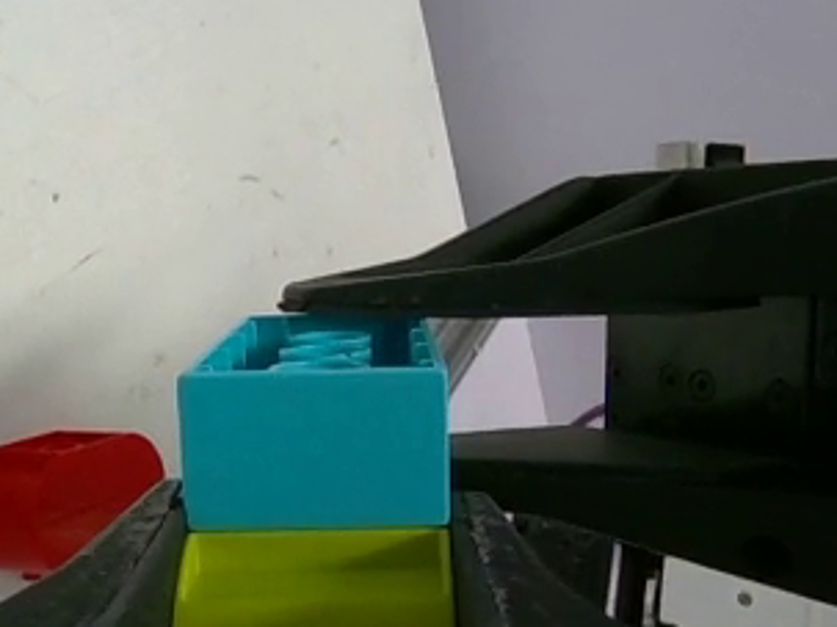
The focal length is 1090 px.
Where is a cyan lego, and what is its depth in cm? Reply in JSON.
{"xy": [313, 415], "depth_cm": 13.0}
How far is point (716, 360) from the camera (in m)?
0.20
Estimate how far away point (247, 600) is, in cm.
12.3
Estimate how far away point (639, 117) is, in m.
0.69
